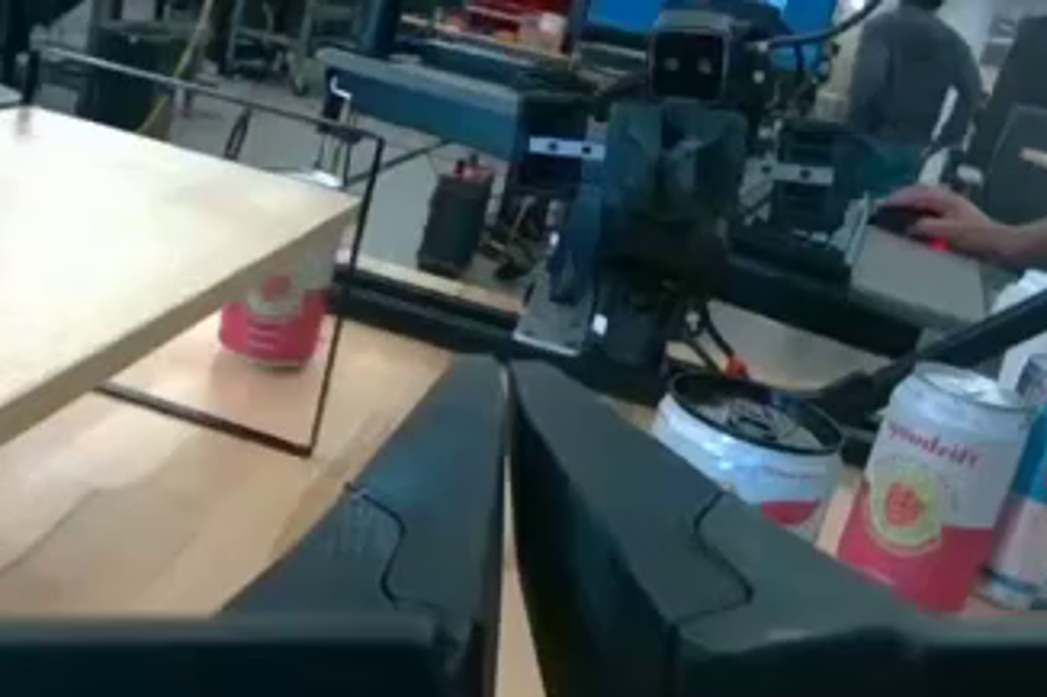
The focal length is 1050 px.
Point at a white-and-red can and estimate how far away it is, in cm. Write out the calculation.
Position in the image: (746, 435)
Opposite edges: (668, 395), (834, 486)
Apparent size = √((834 − 668)² + (486 − 395)²) = 189 px
True size ≈ 5.3 cm
Depth = focal length × true size ÷ apparent size = 1050 × 5.3 ÷ 189 = 29.4 cm
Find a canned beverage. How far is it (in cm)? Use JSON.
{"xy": [955, 425], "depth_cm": 52.0}
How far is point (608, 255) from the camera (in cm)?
75.4
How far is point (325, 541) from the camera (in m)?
0.07
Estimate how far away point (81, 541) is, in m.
0.45
